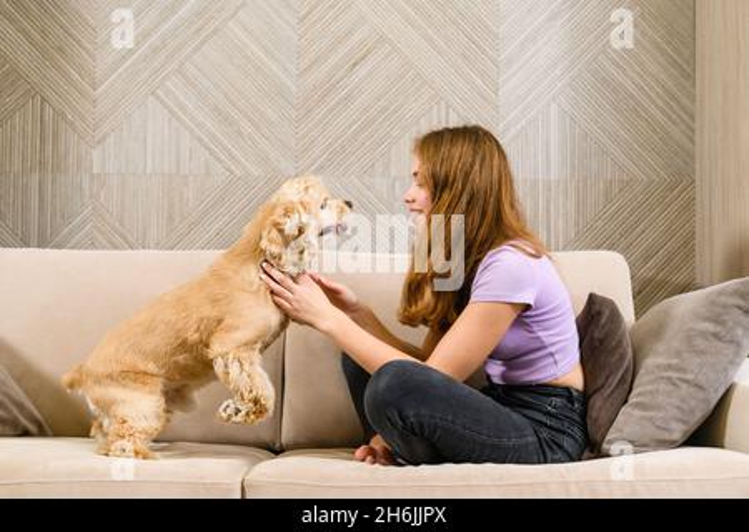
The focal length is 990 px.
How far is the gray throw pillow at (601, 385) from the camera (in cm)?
222.9
